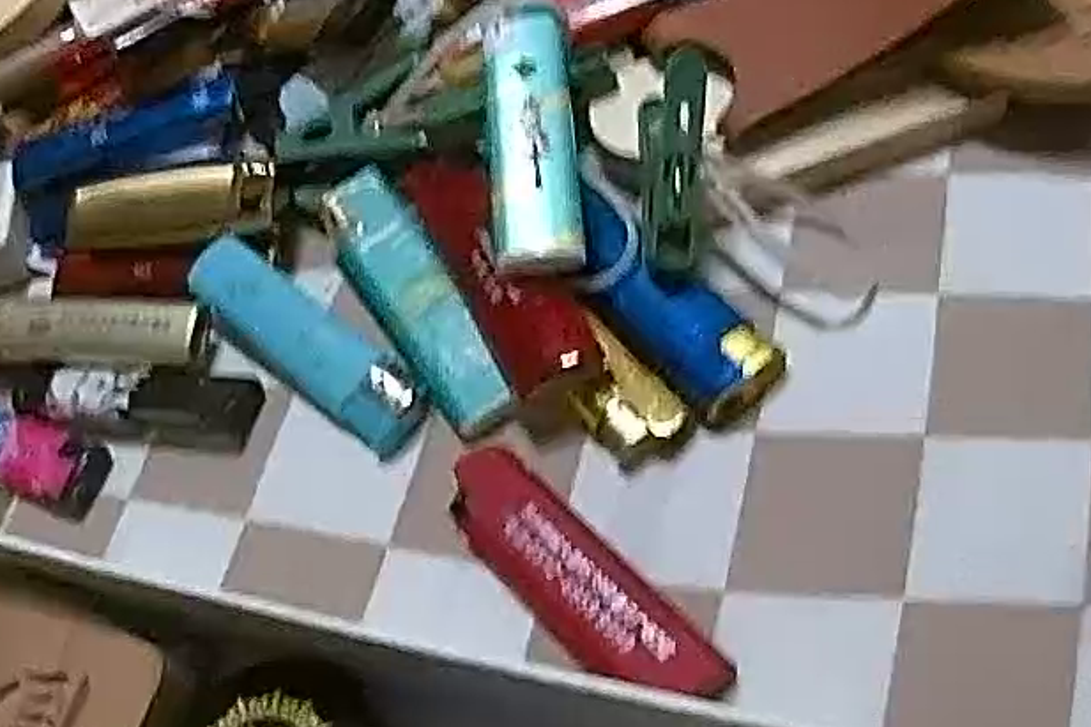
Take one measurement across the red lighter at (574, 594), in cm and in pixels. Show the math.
Actual span: about 2.3 cm
Edges: (542, 630), (617, 550)
Apparent span = sqrt((617 - 542)^2 + (630 - 550)^2) = 110 px
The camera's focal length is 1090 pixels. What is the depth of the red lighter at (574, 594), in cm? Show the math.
Distance from the camera = focal length * actual span / apparent span = 1090 * 2.3 / 110 = 22.8 cm
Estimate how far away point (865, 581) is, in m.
0.223
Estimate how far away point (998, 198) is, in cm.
25.4
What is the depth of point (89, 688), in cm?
21.5
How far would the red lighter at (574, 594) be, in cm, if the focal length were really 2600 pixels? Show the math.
Distance from the camera = focal length * actual span / apparent span = 2600 * 2.3 / 110 = 54.4 cm
